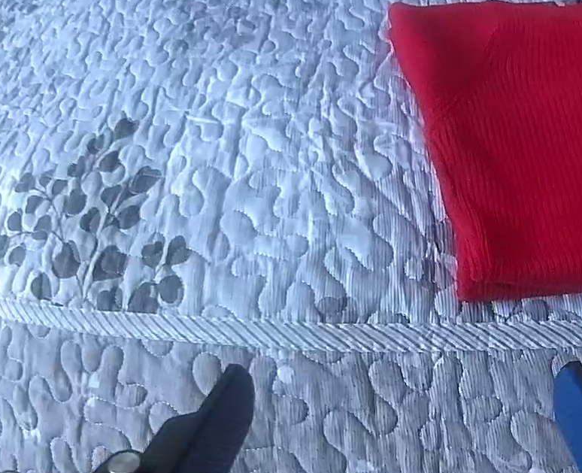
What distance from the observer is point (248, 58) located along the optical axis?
38.6cm

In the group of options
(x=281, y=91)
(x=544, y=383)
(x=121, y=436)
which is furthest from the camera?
(x=281, y=91)

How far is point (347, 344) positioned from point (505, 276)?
0.099m

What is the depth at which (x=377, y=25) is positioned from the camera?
15.19 inches

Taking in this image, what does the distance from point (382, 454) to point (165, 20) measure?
45.0 cm

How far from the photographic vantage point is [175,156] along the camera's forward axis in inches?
13.72

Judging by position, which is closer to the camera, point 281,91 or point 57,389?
point 57,389

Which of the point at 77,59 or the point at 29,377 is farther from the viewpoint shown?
the point at 77,59

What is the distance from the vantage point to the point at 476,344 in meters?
0.235

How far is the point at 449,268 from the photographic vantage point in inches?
10.26

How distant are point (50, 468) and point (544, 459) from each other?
303 millimetres

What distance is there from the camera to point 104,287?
300 millimetres

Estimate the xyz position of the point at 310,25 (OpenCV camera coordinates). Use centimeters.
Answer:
(1.0, -19.8, 40.4)

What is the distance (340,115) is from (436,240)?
0.123 metres

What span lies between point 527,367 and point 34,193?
0.391 metres

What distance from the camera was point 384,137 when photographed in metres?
0.316

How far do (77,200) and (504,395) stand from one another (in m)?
0.331

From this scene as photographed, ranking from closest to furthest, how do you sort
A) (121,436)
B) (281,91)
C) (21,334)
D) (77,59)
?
1. (121,436)
2. (21,334)
3. (281,91)
4. (77,59)

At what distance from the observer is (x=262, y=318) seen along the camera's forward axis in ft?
0.885

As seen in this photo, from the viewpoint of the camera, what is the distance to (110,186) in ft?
1.133

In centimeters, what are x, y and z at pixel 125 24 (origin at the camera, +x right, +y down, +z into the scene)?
(-19.6, -23.0, 45.6)

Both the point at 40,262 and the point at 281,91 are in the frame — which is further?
the point at 281,91

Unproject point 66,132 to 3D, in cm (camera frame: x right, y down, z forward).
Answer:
(-21.4, -9.4, 38.7)
